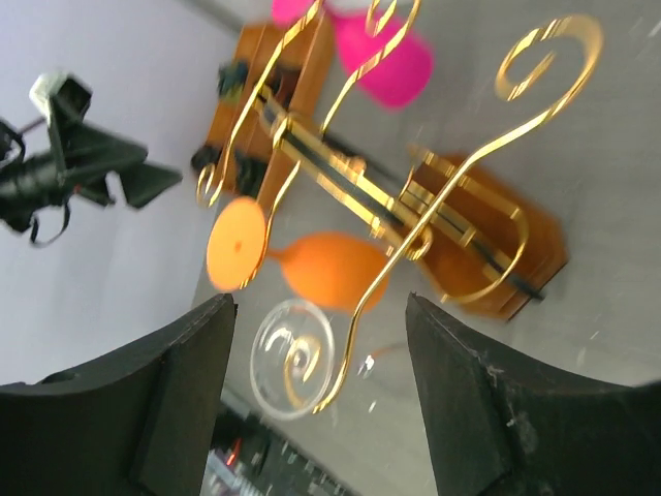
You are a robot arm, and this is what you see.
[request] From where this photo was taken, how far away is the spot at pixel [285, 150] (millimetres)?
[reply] ~284 millimetres.
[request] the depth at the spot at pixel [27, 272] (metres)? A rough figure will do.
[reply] ~0.73 metres.
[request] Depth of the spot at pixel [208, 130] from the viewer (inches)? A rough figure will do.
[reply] ~36 inches.
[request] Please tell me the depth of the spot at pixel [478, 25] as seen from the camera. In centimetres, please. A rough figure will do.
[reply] ~52 centimetres.
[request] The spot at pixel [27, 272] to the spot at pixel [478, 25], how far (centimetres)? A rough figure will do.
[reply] ~84 centimetres.
